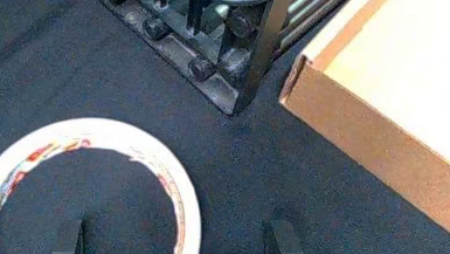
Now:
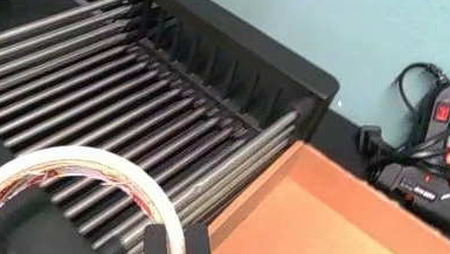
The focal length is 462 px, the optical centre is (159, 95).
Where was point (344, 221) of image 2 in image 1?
out of view
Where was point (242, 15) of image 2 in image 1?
out of view
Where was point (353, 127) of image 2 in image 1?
out of view
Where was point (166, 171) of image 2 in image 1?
out of view
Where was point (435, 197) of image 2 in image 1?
out of view
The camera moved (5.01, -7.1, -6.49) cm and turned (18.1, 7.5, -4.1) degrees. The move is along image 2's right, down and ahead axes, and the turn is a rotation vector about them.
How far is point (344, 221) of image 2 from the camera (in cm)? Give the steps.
Match in image 1: out of view, so can't triangulate
Depth by eye: about 36.7 cm
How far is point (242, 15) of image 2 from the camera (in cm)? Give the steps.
Match in image 1: out of view, so can't triangulate
Depth by eye: about 50.9 cm
